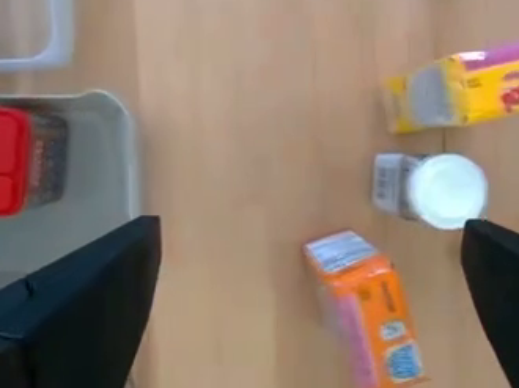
Query: Should someone behind the camera, looking the same way, grab the white cap seen at (449,184) with their left or right hand to avoid reaching across their body? Return JSON.
Result: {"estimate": "right"}
Query: Suppose a fan blew on the orange box seen at (360,285) from the side that faces away from the centre of the picture. Which way would it get pushed, right or left? Return JSON.
Result: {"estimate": "left"}
Query: To line up the gripper with the white cap seen at (449,184), which way, left or right, should the white cap seen at (449,184) be moved in the camera's view? Return JSON.
Result: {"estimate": "left"}
